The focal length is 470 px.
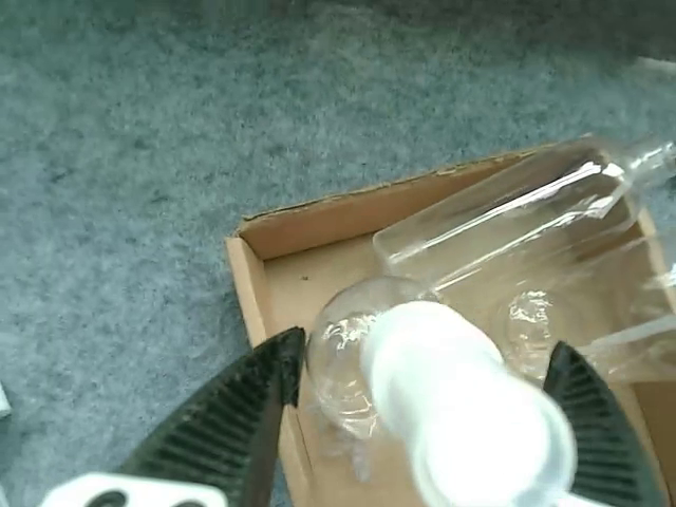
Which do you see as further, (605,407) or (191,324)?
(191,324)

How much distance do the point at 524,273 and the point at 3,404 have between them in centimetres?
21.0

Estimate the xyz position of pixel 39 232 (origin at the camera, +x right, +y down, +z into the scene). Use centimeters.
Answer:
(-12.8, -0.9, 19.7)

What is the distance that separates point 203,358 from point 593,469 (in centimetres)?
15.1

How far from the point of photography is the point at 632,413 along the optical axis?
0.652 feet

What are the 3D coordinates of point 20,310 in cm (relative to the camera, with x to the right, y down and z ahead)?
(-13.0, 2.2, 18.9)

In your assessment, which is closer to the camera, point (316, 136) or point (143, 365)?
point (143, 365)

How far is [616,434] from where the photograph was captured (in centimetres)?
8.2

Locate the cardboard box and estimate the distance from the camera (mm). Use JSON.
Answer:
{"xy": [246, 284], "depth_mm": 159}

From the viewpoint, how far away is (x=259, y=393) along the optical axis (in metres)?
0.099

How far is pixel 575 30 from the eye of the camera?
9.87 inches

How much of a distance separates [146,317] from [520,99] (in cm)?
20.0

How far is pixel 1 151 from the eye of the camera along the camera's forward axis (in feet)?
0.671

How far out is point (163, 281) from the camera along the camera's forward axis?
19.7cm

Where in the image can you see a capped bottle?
[465, 400]

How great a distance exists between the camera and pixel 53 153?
0.207 meters

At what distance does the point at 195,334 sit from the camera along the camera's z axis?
0.193 metres

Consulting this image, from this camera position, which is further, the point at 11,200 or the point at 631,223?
the point at 11,200

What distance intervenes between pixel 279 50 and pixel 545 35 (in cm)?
13.7
